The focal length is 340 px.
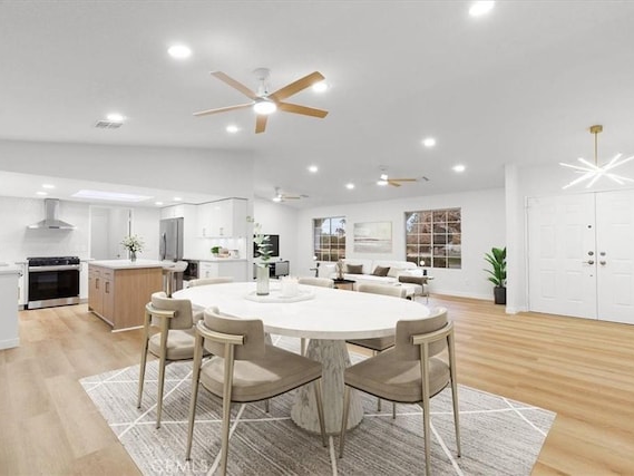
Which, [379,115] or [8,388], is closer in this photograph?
[8,388]

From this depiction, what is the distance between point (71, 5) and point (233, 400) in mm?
2372

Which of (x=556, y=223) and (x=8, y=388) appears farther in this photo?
(x=556, y=223)

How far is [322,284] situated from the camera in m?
3.44

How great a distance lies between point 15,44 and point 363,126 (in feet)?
11.6

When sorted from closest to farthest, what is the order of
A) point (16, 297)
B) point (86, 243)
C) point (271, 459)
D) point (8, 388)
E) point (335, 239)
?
point (271, 459)
point (8, 388)
point (16, 297)
point (86, 243)
point (335, 239)

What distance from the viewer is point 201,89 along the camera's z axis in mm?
3221

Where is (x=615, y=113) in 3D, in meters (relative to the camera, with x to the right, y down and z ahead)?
(3.40, -1.42, 3.91)

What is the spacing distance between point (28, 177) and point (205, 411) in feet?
13.5

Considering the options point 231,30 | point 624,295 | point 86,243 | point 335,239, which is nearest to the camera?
point 231,30

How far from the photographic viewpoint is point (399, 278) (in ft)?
23.5

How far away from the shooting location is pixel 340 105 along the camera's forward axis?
387cm

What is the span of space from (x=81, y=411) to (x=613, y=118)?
19.8 ft

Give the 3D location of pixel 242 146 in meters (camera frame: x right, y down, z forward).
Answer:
(-1.21, -1.49, 5.60)

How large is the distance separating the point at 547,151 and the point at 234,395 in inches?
225

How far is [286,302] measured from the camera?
2.40 meters

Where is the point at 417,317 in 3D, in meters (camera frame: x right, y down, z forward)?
(0.59, 0.46, 2.02)

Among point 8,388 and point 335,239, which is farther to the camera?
point 335,239

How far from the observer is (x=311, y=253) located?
11.2 meters

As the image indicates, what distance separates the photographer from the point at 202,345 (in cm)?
187

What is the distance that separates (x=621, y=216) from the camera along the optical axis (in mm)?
5246

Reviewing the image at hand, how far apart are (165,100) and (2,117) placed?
1.64m

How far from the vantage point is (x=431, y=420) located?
7.76 ft
